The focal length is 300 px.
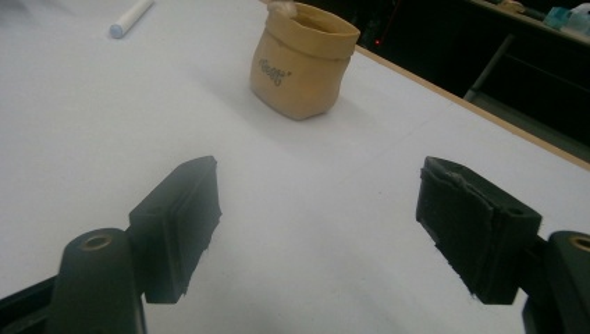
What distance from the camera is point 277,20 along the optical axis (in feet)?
0.761

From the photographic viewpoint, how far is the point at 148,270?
7.0cm

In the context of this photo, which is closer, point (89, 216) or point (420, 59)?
point (89, 216)

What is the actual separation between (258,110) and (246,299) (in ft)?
0.550

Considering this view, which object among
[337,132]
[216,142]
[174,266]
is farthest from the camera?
[337,132]

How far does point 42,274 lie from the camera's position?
124 millimetres

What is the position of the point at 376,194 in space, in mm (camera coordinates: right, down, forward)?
(59, 19, 217)

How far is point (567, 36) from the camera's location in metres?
0.839

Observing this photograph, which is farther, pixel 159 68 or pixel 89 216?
pixel 159 68

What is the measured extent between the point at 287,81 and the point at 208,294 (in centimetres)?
17.1

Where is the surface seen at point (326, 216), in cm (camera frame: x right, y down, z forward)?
(2.0, 3.0, 18.9)

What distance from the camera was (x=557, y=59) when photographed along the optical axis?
1256 mm

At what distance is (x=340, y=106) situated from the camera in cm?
30.9

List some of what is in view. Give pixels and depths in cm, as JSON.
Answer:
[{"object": "pouch", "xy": [301, 61], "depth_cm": 23.3}]

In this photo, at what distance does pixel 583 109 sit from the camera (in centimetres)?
127.0

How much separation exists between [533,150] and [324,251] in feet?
1.047

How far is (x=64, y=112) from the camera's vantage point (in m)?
0.202
